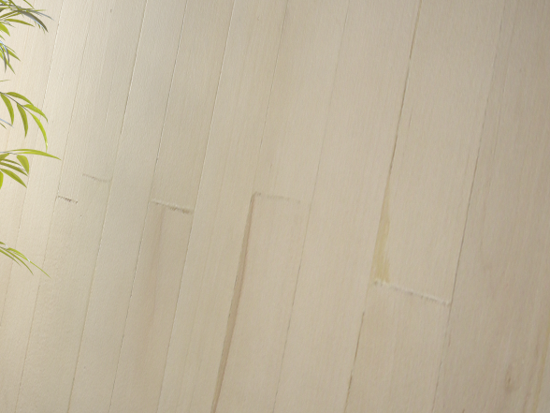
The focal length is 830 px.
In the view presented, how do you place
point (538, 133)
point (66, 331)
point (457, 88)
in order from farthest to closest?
point (66, 331) → point (457, 88) → point (538, 133)

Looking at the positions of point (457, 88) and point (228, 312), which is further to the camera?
point (228, 312)

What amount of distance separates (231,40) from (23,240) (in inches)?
39.7

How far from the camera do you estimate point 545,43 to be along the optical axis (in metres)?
1.40

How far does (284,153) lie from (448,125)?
1.35ft

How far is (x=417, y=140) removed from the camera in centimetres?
156

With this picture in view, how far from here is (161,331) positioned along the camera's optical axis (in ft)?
6.65

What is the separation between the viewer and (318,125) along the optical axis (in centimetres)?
174

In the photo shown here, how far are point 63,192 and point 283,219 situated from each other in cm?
90

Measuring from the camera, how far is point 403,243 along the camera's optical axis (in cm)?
156

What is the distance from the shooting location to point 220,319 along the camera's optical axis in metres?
1.89

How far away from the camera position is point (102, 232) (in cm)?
225

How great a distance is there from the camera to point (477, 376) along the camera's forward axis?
1432 millimetres

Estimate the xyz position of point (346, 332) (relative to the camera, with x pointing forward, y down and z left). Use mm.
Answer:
(1634, 245, -139)

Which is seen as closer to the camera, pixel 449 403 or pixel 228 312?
pixel 449 403

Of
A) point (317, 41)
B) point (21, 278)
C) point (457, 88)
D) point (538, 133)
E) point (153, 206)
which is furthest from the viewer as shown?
point (21, 278)

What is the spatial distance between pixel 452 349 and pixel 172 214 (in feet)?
2.74

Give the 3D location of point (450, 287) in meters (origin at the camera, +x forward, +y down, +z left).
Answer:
(1.48, 0.14, -0.31)

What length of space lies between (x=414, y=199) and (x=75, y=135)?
1209 millimetres

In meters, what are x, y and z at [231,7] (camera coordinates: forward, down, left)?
(1.97, -0.48, 0.11)

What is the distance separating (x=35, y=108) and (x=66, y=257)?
601 millimetres

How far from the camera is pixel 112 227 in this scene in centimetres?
222

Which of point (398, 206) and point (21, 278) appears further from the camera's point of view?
point (21, 278)
